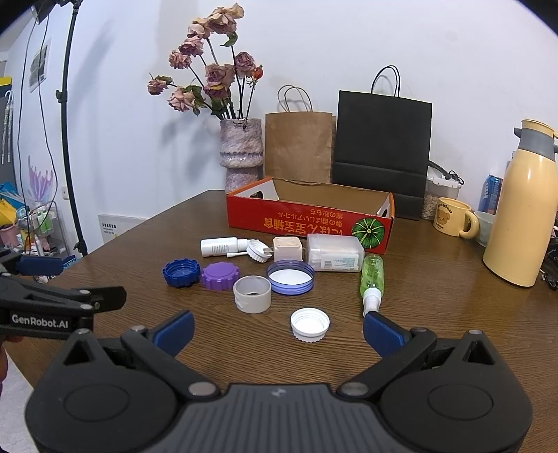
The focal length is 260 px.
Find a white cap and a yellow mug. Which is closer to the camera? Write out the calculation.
White cap: pixel (309, 323), depth ≈ 26.7 cm
Yellow mug: pixel (452, 217), depth ≈ 53.6 cm
Depths: 26.7 < 53.6
Closer to the camera: white cap
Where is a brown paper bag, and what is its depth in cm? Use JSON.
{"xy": [299, 139], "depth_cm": 69.9}
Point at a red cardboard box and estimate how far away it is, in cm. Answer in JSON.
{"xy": [272, 205], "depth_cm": 49.0}
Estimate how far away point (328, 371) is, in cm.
22.6
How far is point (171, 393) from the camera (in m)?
0.05
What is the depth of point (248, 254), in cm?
43.7
